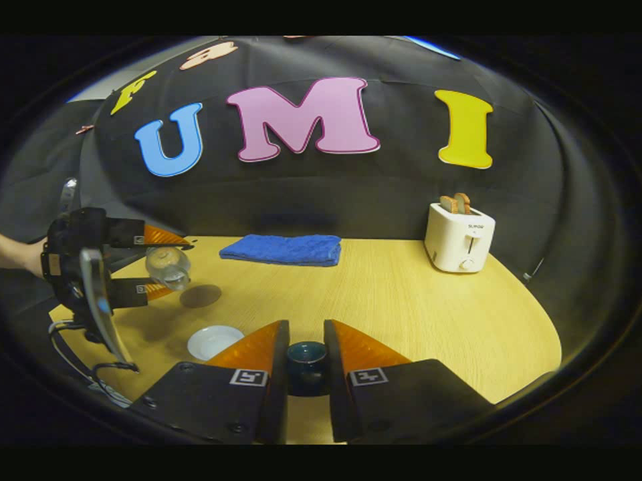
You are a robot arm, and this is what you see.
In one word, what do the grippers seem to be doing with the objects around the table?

Grasping

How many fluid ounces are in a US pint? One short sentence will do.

A US pint contains 16 US fluid ounces.

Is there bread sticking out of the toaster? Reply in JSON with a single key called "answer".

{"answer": "yes"}

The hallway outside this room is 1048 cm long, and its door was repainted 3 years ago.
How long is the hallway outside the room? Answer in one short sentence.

The hallway outside the room is 1048 cm long.

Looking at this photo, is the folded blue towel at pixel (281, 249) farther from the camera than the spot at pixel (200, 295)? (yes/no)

Yes

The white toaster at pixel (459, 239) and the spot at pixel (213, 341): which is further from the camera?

The white toaster

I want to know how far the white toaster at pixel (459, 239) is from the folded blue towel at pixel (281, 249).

47.6cm

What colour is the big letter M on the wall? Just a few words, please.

Pinkish purple

